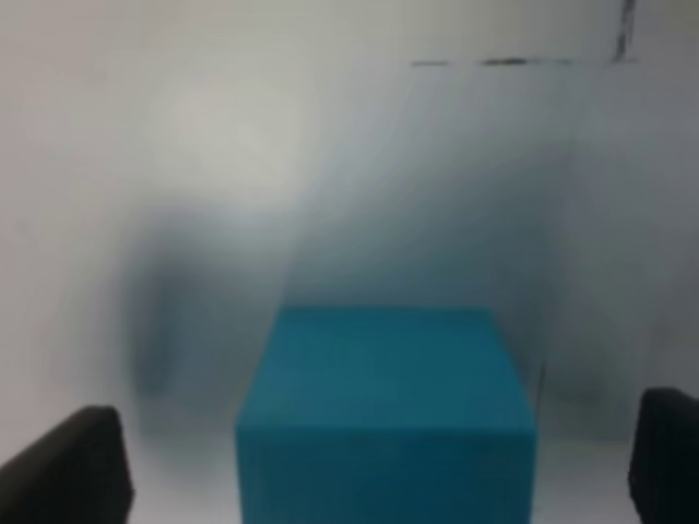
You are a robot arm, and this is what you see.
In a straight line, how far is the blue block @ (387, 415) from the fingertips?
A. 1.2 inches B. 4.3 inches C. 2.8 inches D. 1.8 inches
A

